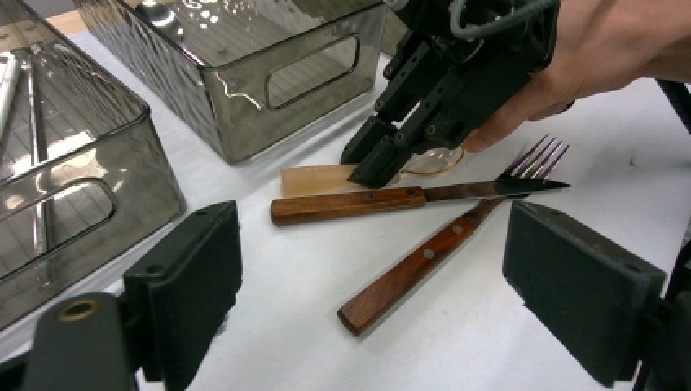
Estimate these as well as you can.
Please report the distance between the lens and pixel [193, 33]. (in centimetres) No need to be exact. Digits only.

35

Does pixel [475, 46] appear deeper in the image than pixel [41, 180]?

yep

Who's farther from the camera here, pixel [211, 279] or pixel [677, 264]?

pixel [677, 264]

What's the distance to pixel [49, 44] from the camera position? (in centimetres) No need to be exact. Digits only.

23

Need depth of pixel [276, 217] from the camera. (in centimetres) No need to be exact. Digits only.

21

